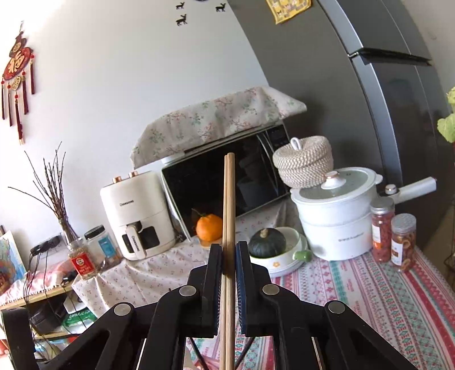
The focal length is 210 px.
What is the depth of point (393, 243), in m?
0.323
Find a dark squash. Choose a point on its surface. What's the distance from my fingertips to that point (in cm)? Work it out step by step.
Where the fingertips would meet: pixel (230, 248), depth: about 12.9 cm
Dark squash: pixel (267, 243), depth: about 51.6 cm
Forward = object depth - fingertip depth = 51.6 - 12.9 = 38.7 cm
Right of the fingertips: about 10.0 cm
Down from the fingertips: about 9.8 cm
Total distance = sqrt(forward^2 + right^2 + down^2) = sqrt(38.7^2 + 10.0^2 + 9.8^2) = 41.2 cm
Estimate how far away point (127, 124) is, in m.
0.866
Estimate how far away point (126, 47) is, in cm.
82.6
